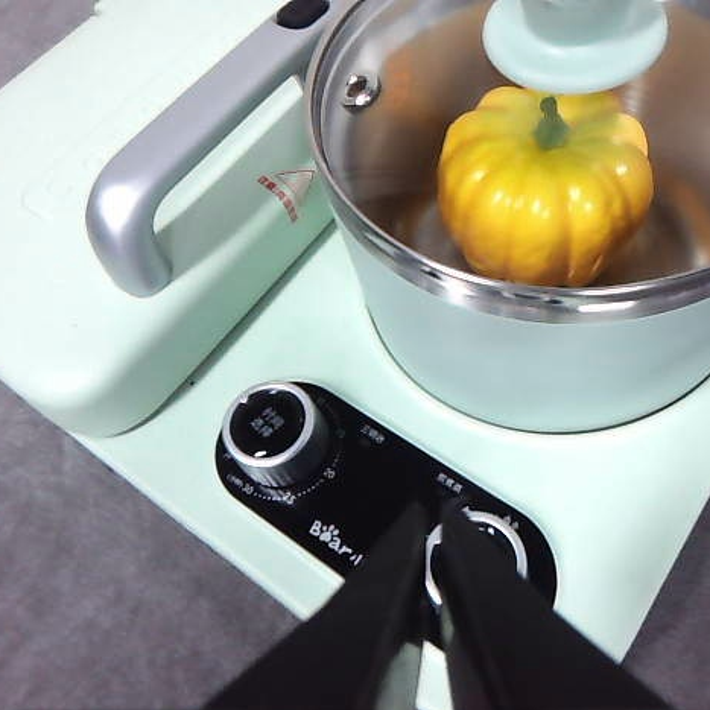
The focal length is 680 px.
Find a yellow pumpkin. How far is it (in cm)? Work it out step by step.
Location: (545, 175)
Opposite edges: (439, 180), (653, 194)
Apparent size = √((653 − 439)² + (194 − 180)²) = 214 px
Physical size ≈ 7.7 cm
Distance from the camera = focal length × physical size ÷ apparent size = 680 × 7.7 ÷ 214 = 24.5 cm
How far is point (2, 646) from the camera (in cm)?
28.5
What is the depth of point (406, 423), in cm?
25.6
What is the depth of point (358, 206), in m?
0.23
